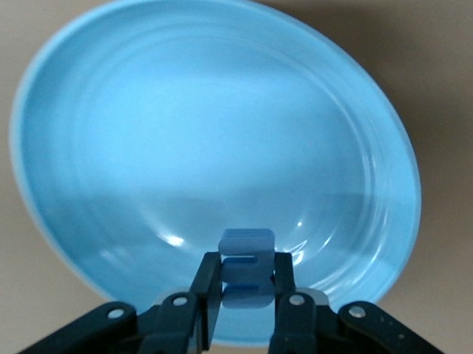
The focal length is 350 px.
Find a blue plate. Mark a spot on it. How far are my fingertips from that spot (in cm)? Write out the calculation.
Where the fingertips would meet: pixel (246, 272), depth ≈ 16.4 cm
Blue plate: pixel (181, 116), depth ≈ 17.2 cm
Ahead = object depth − fingertip depth = 17.2 − 16.4 = 0.8 cm
Right of the fingertips ≈ -3.2 cm
Down from the fingertips ≈ -7.3 cm
Total distance = √(ahead² + right² + down²) = √(0.8² + (-3.2)² + (-7.3)²) = 8.0 cm
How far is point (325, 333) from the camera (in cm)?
10.7
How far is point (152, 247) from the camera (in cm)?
20.8
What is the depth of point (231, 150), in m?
0.176
